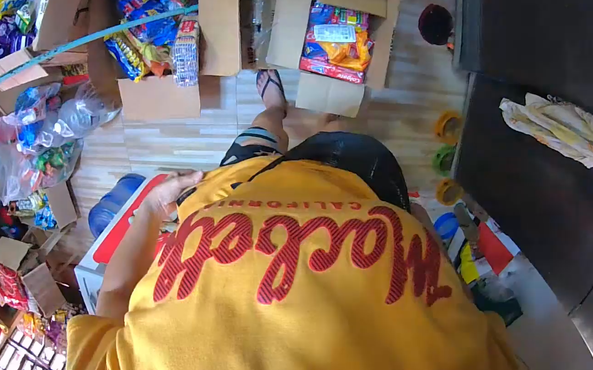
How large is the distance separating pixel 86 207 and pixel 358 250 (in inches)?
70.82

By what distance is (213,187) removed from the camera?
1.457 ft

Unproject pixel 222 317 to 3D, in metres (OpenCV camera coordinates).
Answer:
(-0.044, 0.083, 0.155)

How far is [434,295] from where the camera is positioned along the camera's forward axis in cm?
17.5

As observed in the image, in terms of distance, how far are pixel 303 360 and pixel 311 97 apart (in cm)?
84.4

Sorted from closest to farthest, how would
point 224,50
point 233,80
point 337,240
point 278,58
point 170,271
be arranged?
1. point 170,271
2. point 337,240
3. point 224,50
4. point 278,58
5. point 233,80

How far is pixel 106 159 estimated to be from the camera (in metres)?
1.195

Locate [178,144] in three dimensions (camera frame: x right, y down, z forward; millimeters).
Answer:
(-564, -185, 1254)

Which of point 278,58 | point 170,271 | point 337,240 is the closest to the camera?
point 170,271

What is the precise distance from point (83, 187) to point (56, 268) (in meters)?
0.906

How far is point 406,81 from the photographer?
1139mm

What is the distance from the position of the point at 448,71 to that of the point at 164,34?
47.19 inches

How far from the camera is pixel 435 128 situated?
1.252 metres

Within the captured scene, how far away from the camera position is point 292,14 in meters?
0.783

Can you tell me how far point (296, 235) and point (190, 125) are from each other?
116.5 cm

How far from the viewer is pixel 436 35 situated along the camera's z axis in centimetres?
103.1

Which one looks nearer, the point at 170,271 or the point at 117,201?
the point at 170,271

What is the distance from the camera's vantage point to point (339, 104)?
2.986 ft

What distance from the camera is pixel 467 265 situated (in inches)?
53.18

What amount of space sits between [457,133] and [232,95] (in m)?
1.127

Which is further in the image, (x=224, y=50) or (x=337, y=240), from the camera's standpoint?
(x=224, y=50)

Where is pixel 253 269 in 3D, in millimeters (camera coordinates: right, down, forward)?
(-27, 56, 178)

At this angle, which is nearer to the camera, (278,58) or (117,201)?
(278,58)
